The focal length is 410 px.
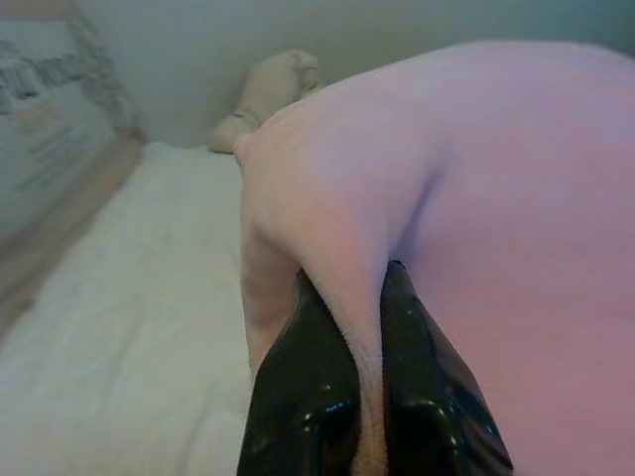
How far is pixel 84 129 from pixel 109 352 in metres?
0.753

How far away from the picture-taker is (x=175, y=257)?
732mm

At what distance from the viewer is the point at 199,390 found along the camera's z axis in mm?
468

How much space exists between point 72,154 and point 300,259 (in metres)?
1.069

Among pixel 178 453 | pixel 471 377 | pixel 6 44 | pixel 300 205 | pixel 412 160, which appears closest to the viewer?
pixel 471 377

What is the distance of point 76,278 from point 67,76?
62.4cm

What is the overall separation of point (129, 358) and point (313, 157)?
503 mm

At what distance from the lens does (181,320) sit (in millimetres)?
569

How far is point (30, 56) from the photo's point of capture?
881 millimetres

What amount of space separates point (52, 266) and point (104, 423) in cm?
42.6

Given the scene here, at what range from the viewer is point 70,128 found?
3.164 ft

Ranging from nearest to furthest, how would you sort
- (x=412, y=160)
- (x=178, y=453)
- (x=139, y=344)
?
(x=412, y=160) → (x=178, y=453) → (x=139, y=344)

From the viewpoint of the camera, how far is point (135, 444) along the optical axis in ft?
1.365

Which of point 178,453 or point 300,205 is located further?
point 178,453

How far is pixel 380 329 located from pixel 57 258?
860mm

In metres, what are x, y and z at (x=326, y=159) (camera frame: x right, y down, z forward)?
(0.001, -0.018, 0.093)

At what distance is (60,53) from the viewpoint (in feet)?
3.324

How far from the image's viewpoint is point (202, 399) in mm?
459

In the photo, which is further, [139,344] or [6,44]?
[6,44]

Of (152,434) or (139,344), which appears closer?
(152,434)

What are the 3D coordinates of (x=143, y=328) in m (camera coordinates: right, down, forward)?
(-0.245, 0.124, 0.553)

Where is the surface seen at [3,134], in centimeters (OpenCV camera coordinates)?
(-57.5, -18.8, 72.5)

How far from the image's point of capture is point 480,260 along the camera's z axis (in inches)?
4.24
